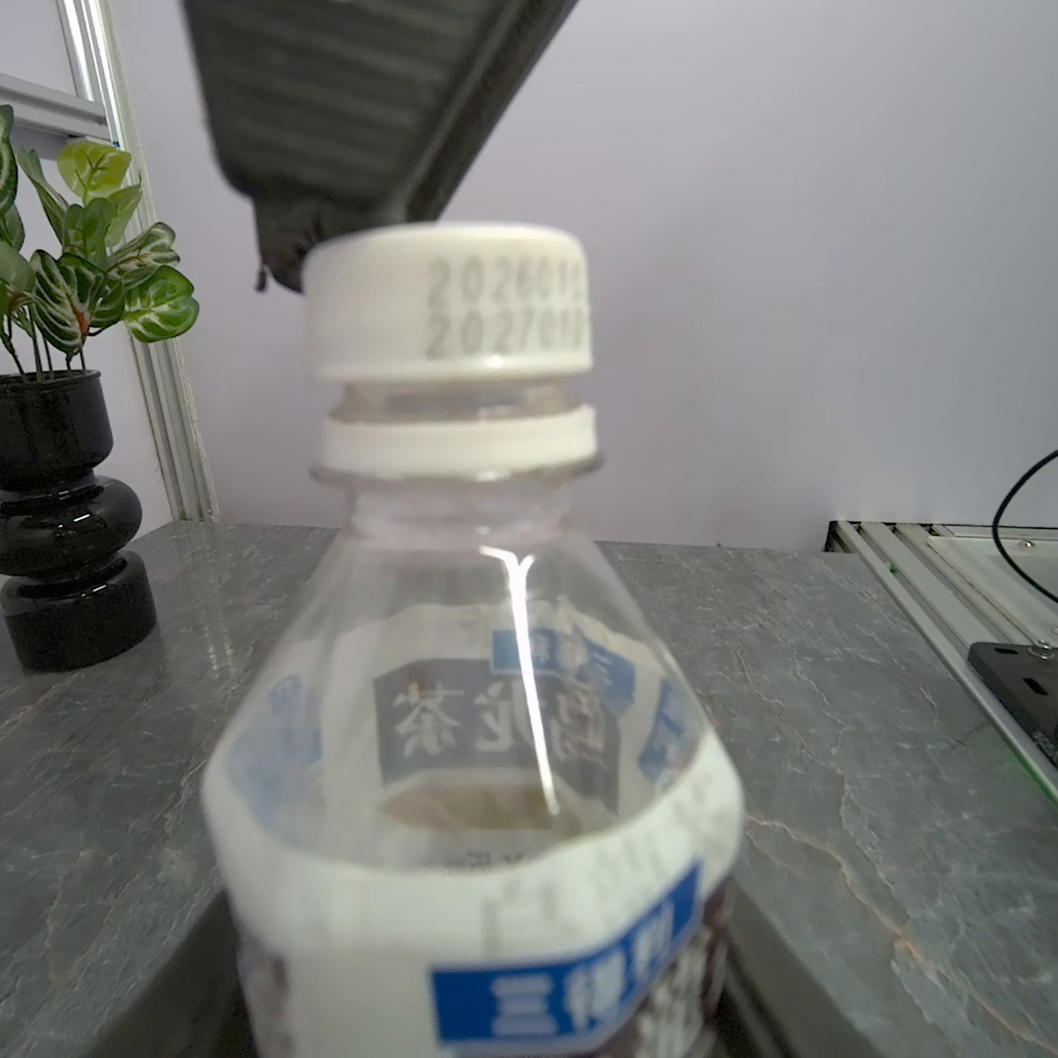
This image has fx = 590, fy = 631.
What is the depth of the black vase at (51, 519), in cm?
36.1
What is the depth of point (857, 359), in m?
0.530
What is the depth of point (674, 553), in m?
0.528
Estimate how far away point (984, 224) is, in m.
0.480
